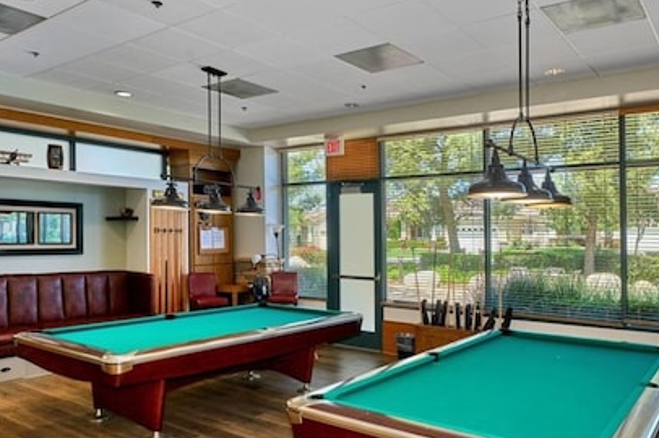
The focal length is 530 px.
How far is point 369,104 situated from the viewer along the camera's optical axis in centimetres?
633

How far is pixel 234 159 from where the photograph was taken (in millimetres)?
8408

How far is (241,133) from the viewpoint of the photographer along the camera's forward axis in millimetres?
7876

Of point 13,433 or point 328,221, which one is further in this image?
point 328,221

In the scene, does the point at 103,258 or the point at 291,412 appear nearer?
the point at 291,412

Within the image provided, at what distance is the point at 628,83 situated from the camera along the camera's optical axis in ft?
15.4

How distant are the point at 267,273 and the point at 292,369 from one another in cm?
277

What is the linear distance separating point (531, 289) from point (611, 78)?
2.35m

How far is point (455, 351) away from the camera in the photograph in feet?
10.7

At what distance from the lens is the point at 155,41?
4.44 meters

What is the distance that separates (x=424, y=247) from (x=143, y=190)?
3.72 m

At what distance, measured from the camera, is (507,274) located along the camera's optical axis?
596cm

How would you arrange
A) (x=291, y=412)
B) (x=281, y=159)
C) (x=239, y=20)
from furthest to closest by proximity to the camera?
(x=281, y=159) → (x=239, y=20) → (x=291, y=412)

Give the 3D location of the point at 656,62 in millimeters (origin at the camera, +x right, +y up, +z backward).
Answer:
(2862, 1375, -4426)

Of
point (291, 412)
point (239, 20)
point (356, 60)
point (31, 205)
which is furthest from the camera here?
point (31, 205)

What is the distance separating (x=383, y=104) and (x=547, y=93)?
1.91 metres

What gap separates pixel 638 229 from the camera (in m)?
5.05

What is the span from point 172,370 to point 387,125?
385cm

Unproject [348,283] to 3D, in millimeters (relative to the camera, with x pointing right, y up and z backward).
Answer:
(281, -904, -7474)

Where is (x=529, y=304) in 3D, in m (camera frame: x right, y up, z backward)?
(2.26, -0.96, -5.75)

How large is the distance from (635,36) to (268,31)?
110 inches

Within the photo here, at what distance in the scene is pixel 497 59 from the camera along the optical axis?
458 centimetres

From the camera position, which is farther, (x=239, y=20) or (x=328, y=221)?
(x=328, y=221)
